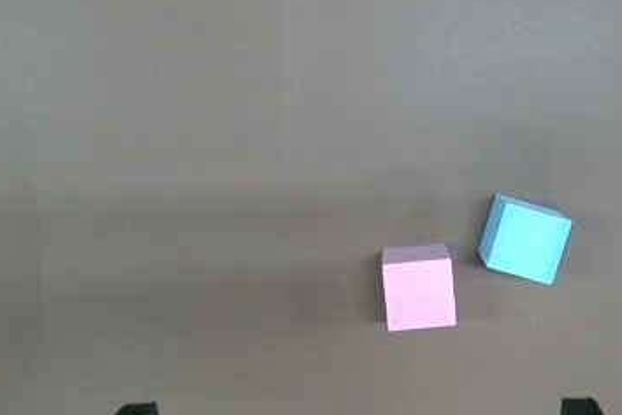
width of the pink block at x=417, y=287 less than 0.1 m?
[1] Yes
[2] No
[1]
The blue block at x=526, y=238 is the destination. Which way should the pink block at x=417, y=287 be pushed: left or right?
[1] right
[2] left
[1]
Does the width of the blue block at x=526, y=238 exceed 0.1 m?
[1] Yes
[2] No
[2]
